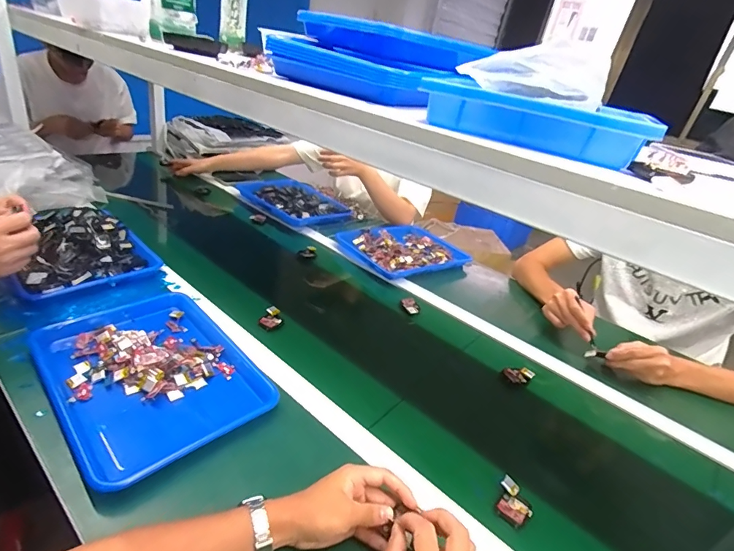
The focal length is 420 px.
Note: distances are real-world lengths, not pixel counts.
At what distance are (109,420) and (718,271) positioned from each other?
64.5 centimetres

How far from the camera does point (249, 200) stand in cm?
122.6

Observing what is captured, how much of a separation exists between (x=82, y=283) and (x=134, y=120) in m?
1.252

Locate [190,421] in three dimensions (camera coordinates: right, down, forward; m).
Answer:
(-0.237, 0.195, 0.543)

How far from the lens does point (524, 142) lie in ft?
1.390

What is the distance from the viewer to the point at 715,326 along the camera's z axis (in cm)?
97.5

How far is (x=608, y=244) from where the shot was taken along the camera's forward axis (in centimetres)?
36.6

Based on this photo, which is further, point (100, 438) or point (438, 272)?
point (438, 272)

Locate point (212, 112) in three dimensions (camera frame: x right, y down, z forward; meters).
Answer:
(-0.547, -0.575, 1.433)

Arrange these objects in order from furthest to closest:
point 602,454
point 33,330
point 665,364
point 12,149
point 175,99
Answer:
point 175,99, point 602,454, point 12,149, point 665,364, point 33,330

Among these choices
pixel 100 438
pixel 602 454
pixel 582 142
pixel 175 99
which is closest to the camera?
pixel 582 142

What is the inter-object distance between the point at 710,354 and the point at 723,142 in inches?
21.05

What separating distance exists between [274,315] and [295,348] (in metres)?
0.075

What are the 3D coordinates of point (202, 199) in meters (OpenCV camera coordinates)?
(-0.523, -0.241, 1.284)

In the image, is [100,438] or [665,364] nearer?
[100,438]

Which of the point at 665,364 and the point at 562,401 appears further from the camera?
the point at 562,401

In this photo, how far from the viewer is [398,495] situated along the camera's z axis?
1.461ft

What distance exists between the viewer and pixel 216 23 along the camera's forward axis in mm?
989

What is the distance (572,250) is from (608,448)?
497 mm

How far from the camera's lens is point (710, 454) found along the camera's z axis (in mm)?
693

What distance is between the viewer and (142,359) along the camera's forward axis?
1.856 ft

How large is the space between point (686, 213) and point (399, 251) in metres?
0.756

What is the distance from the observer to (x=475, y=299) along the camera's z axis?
1022 millimetres
